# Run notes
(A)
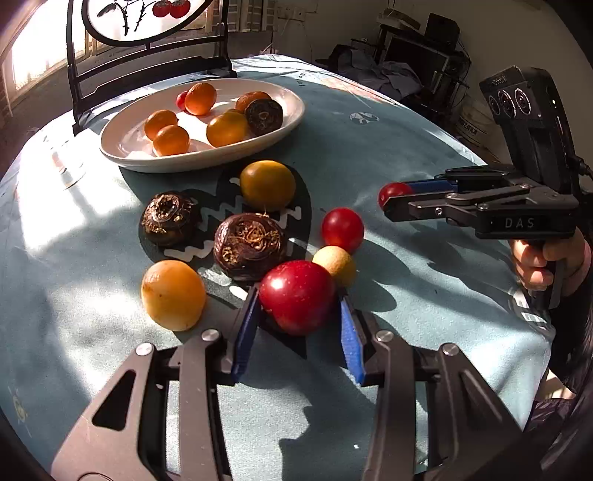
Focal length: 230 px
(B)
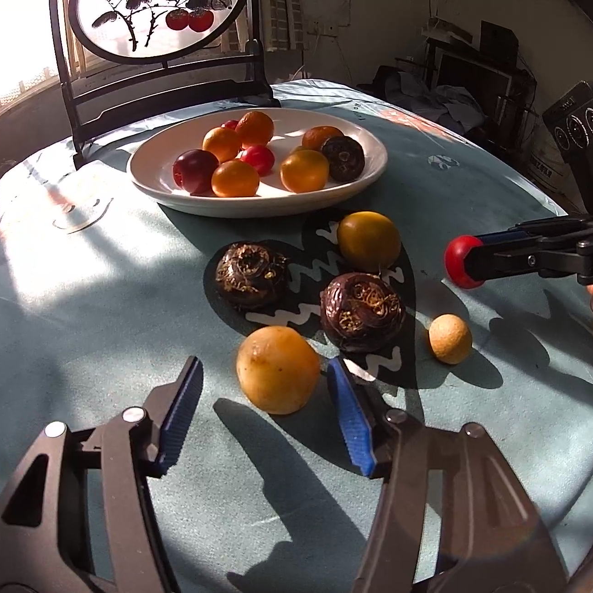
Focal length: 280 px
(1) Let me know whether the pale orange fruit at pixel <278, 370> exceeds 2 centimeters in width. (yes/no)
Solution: yes
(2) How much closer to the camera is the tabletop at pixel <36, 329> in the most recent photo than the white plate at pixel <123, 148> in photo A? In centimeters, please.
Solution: 4.4
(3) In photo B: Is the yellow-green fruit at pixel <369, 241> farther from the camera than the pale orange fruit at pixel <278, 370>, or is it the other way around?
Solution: yellow-green fruit
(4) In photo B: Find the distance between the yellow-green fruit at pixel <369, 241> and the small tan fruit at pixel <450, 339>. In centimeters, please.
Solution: 7.4
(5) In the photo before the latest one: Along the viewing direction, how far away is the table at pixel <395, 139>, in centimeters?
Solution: 27.8
